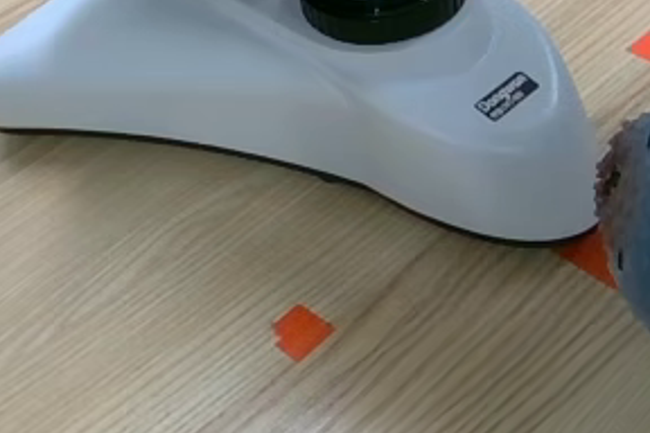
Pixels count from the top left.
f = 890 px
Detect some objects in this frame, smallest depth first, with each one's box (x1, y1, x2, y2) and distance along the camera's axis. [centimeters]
- orange tape square: [557, 230, 618, 289], 33.1 cm
- orange tape square: [273, 304, 334, 361], 33.4 cm

